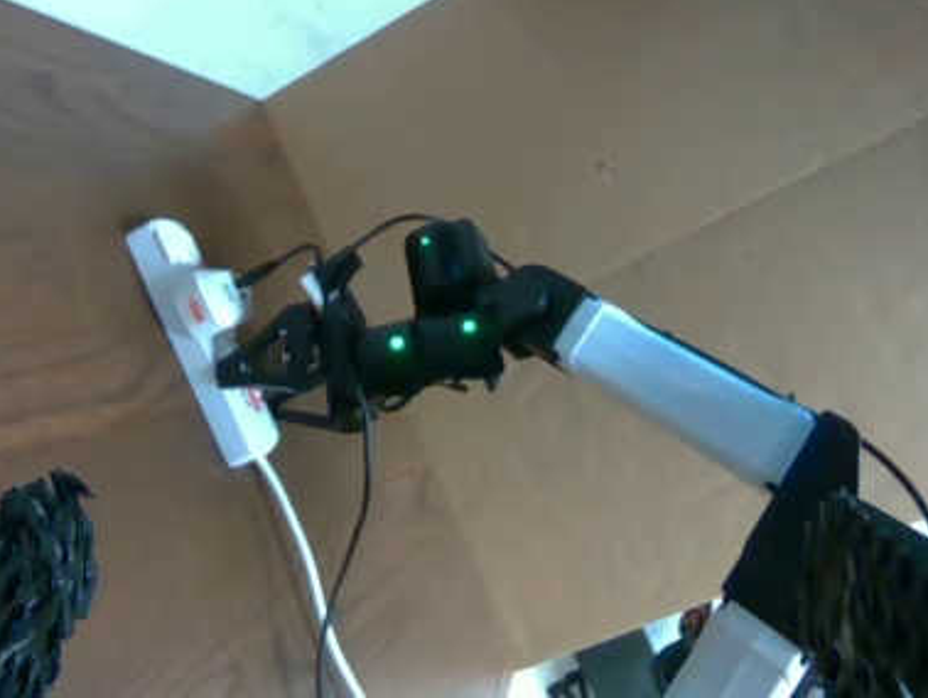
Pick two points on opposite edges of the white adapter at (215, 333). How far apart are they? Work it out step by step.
True span: about 20.4 cm
Edges: (161, 218), (269, 447)
Span in pixels = sqrt((269 - 161)^2 + (447 - 218)^2) = 253 px
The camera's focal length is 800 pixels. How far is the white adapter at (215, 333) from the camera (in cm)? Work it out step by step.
Depth = focal length * true span / span in pixels = 800 * 20.4 / 253 = 64.5 cm
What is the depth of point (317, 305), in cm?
66.0
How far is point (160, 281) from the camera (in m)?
0.63
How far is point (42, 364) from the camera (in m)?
0.49
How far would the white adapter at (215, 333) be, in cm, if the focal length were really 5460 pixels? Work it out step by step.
Depth = focal length * true span / span in pixels = 5460 * 20.4 / 253 = 440.3 cm
